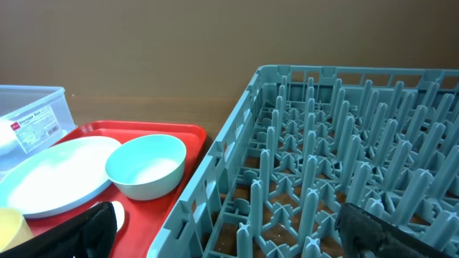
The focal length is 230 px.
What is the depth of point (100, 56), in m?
0.65
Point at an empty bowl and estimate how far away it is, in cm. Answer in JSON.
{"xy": [147, 166], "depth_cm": 39.3}
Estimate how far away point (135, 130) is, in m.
0.51
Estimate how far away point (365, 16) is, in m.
0.49
